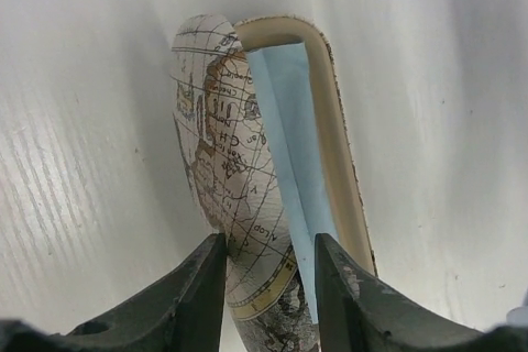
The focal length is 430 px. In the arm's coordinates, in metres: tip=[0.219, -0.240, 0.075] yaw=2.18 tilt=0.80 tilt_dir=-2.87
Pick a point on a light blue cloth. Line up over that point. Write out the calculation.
Light blue cloth: pixel (279, 67)
Going straight down, the gripper lands at: (268, 242)
Offset right in the picture ~ 0.017 m
Offset up in the picture ~ 0.065 m
Picture right, in the arm's axes = (cos(yaw), sin(yaw)) = (cos(2.18), sin(2.18)) = (-0.572, 0.820)
Picture up, in the arm's axes = (-sin(yaw), cos(yaw)) = (-0.820, -0.572)
Move = offset right * picture right + offset up * picture up = 0.017 * (-0.572, 0.820) + 0.065 * (-0.820, -0.572) = (-0.063, -0.023) m
New position = tip + move = (0.219, -0.240) + (-0.063, -0.023) = (0.156, -0.263) m
Length of the move = sqrt((-0.063)**2 + (-0.023)**2) = 0.067 m
Lined up to begin with (within 0.02 m)? 0.067 >= 0.02, so no
